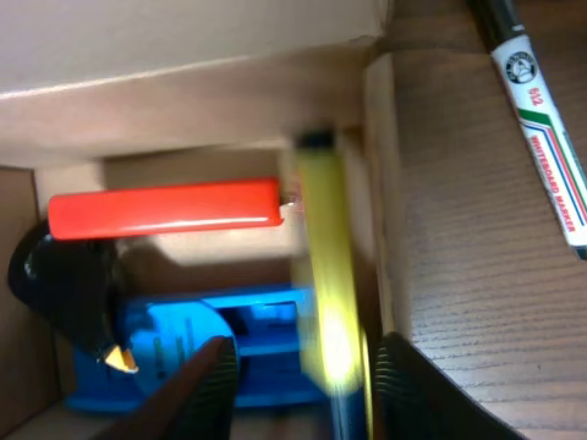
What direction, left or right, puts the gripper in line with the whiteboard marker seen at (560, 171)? Right
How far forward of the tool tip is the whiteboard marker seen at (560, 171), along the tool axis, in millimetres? 88 millimetres
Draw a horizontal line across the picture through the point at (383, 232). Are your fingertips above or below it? Below
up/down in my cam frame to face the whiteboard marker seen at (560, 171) Up
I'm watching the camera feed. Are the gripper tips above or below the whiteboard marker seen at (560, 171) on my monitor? Below
